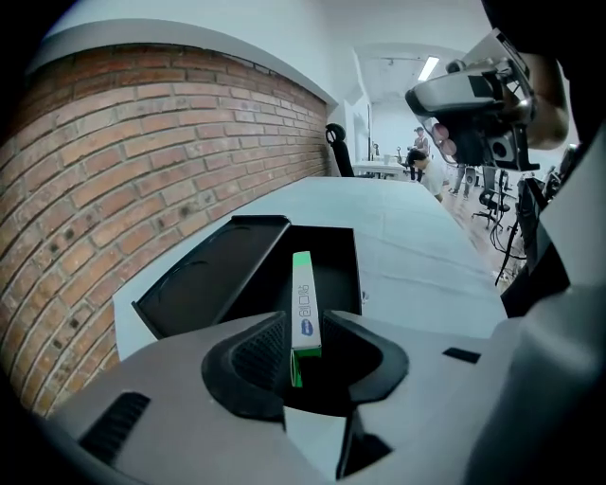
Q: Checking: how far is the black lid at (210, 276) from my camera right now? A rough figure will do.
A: 16 cm
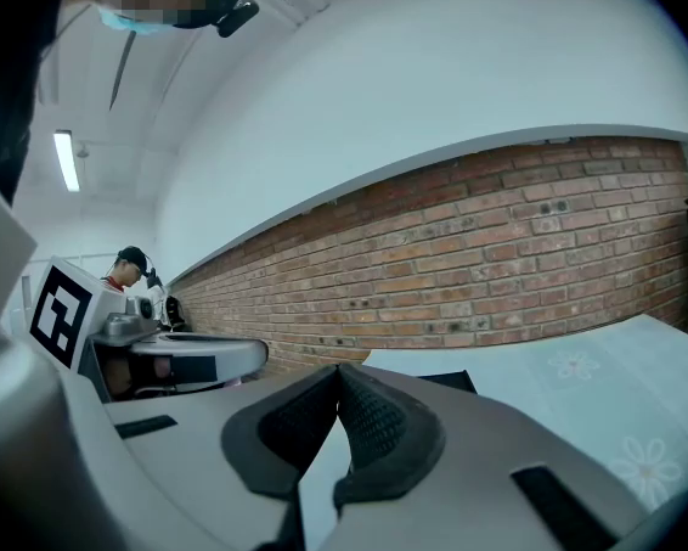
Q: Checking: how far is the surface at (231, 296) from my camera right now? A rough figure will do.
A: 131 cm
